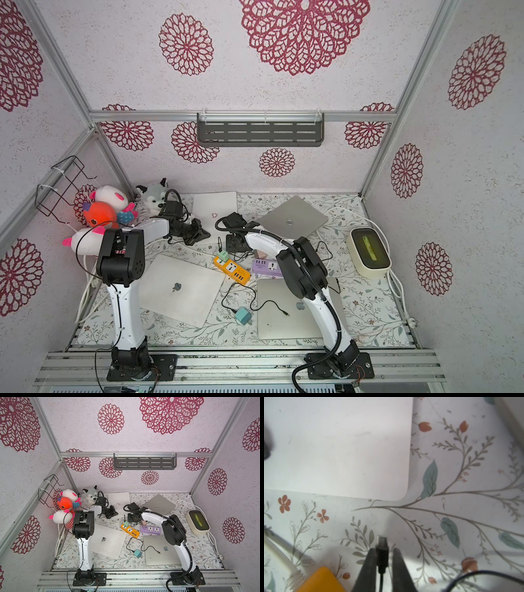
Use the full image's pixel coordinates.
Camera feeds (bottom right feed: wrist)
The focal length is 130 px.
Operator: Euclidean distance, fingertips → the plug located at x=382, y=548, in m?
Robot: The plug located at x=382, y=548 is 0.005 m away.
